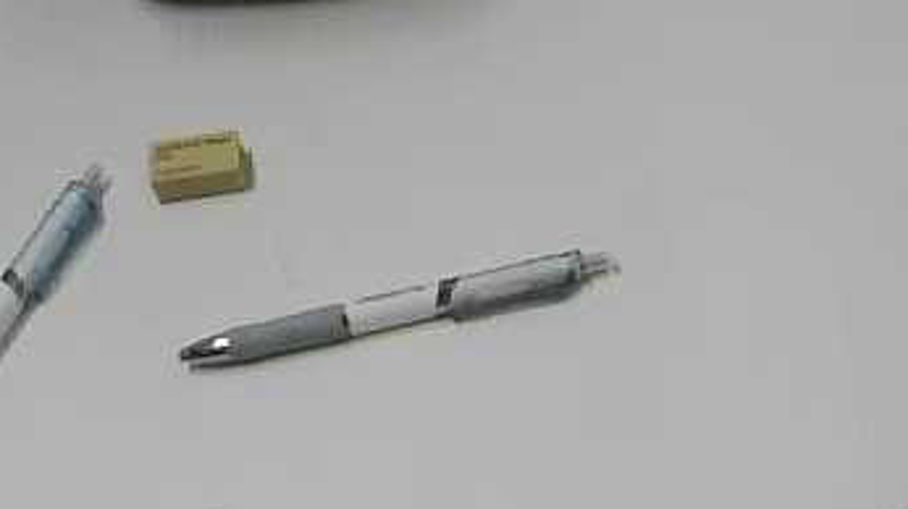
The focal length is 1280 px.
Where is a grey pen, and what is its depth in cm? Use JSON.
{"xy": [547, 279], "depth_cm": 43.1}
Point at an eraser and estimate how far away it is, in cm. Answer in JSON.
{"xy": [203, 163], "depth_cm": 46.2}
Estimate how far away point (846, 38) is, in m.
0.514
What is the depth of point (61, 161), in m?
0.477
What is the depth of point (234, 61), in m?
0.511
